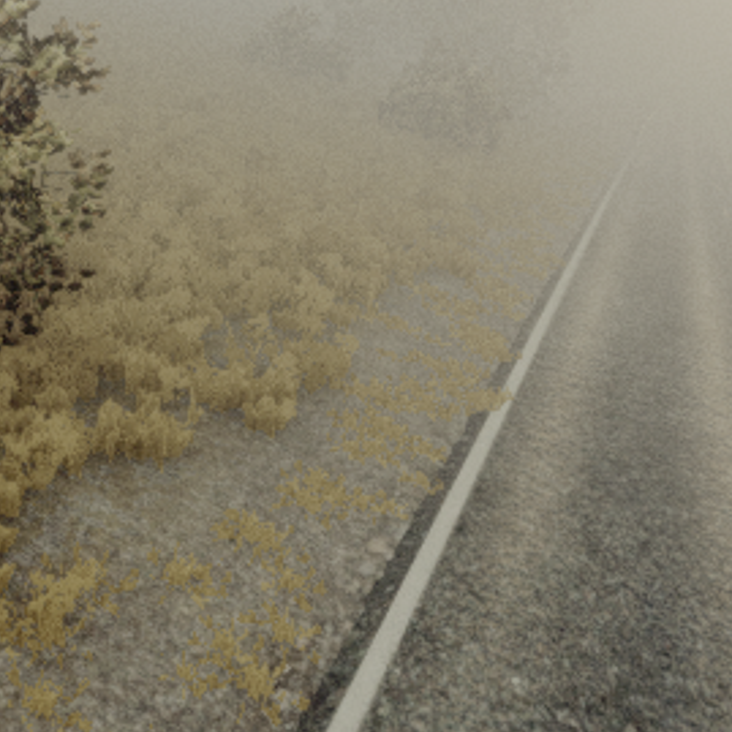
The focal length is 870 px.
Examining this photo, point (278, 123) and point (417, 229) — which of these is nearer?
point (417, 229)

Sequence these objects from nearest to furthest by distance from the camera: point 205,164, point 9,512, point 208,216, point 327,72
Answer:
point 9,512, point 208,216, point 205,164, point 327,72

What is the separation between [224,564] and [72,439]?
1.61 meters

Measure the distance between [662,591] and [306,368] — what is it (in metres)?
4.05

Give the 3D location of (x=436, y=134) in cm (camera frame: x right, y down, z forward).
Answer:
(229, -803, 3010)

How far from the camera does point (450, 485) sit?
965 cm

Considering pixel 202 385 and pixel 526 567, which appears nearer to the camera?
pixel 526 567

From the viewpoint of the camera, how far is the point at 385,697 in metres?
6.65

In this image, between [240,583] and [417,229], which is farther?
[417,229]

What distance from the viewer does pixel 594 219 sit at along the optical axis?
25871 millimetres

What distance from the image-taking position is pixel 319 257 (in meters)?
14.4

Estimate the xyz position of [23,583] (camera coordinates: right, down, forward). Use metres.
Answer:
(-2.53, 1.58, 6.37)

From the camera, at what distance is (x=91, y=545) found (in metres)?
6.99

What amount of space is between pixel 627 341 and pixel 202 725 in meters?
11.5

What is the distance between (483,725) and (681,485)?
17.8ft

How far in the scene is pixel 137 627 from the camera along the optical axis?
21.3ft

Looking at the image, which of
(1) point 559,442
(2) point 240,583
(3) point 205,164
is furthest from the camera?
(3) point 205,164

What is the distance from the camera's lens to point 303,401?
10443 mm

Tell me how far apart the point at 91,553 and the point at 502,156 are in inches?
1059

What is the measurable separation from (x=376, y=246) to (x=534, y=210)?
35.7 ft

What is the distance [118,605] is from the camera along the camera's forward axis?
6577mm
